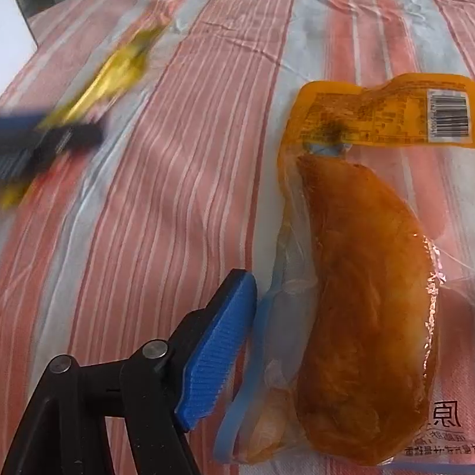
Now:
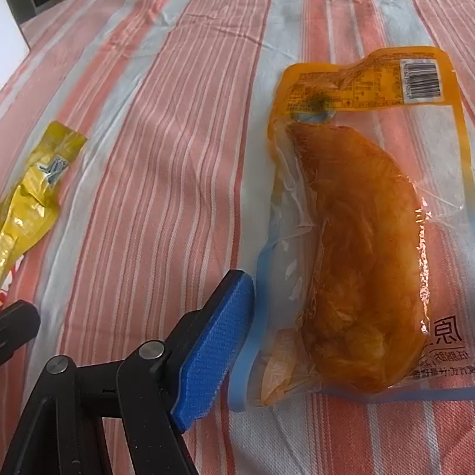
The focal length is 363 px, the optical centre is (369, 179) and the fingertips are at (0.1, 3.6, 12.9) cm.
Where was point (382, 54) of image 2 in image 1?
[408, 81]
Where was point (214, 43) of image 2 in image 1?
[228, 58]
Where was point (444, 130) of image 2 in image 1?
[470, 178]
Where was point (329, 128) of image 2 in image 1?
[343, 165]
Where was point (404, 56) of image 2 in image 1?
[431, 85]
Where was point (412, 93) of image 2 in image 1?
[438, 131]
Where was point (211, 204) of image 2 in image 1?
[219, 259]
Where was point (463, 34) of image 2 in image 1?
out of view
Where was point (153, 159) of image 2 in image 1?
[157, 195]
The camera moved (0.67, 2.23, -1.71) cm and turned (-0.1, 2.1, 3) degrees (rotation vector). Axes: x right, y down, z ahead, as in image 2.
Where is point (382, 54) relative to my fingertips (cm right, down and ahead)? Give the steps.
In image 1: (408, 81)
Lens distortion: too large to triangulate
Estimated depth ≈ 18.2 cm
Right of the camera ≈ 0.7 cm
Down from the camera ≈ -6.5 cm
Offset = (right, down, depth) - fingertips = (0.7, -6.5, 18.2) - (0.1, 3.6, 12.9) = (0.6, -10.1, 5.3) cm
Between the fingers? no
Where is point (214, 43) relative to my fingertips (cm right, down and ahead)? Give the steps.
In image 1: (228, 58)
Lens distortion: too large to triangulate
Estimated depth ≈ 22.2 cm
Right of the camera ≈ -10.7 cm
Down from the camera ≈ -9.4 cm
Offset = (right, down, depth) - fingertips = (-10.7, -9.4, 22.2) - (0.1, 3.6, 12.9) = (-10.8, -13.0, 9.3) cm
Between the fingers? no
